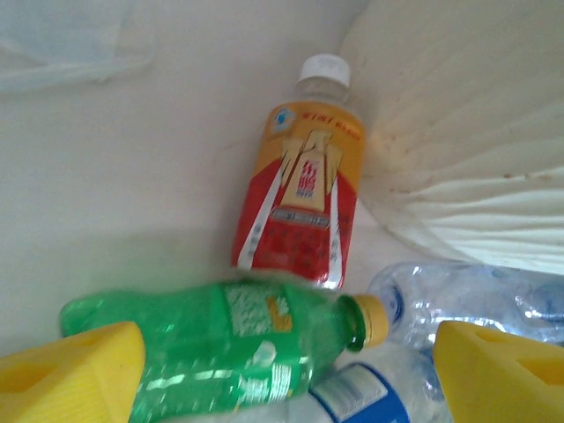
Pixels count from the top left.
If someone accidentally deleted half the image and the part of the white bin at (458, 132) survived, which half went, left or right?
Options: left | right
left

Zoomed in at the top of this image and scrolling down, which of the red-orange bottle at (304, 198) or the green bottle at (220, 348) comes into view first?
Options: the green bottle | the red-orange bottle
the red-orange bottle

